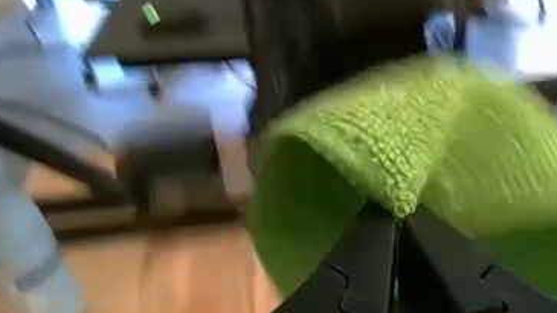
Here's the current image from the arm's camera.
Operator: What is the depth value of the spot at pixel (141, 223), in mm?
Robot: 667 millimetres
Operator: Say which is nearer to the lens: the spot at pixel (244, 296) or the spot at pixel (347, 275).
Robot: The spot at pixel (347, 275)
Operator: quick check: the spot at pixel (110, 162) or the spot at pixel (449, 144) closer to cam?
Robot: The spot at pixel (449, 144)
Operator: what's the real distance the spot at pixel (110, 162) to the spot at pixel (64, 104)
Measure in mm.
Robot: 2119 millimetres
